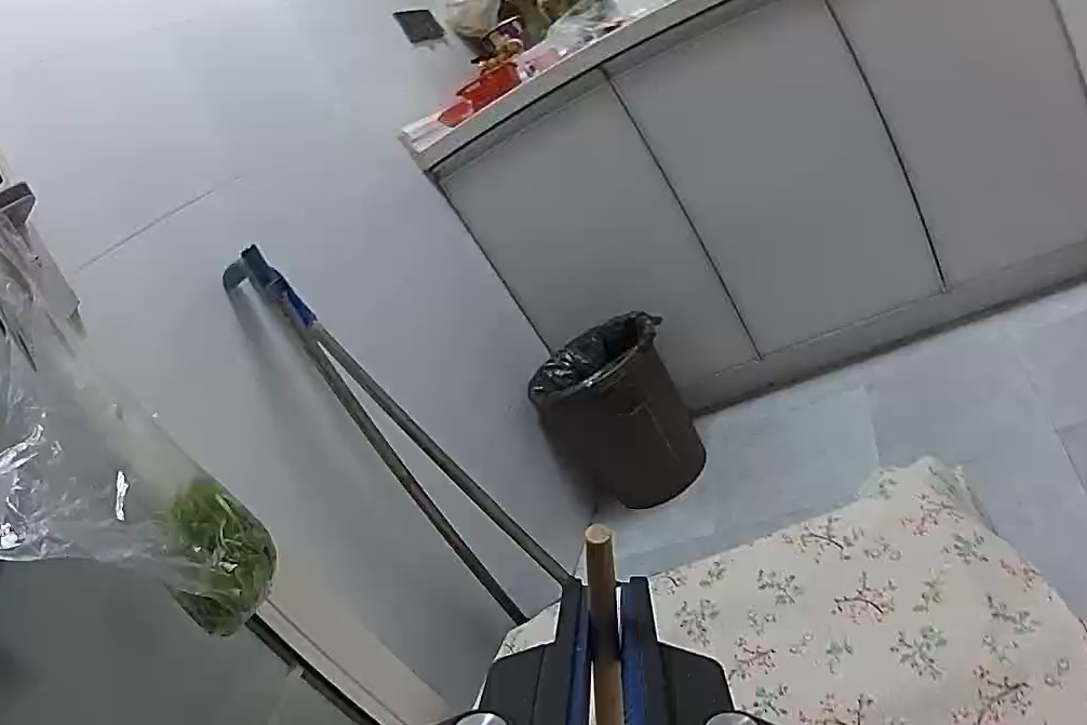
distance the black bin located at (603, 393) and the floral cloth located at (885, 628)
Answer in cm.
74.0

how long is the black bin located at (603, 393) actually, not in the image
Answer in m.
0.369

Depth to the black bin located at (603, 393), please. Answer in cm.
115.8

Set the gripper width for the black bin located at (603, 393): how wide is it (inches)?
9.9

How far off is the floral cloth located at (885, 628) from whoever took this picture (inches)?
19.5

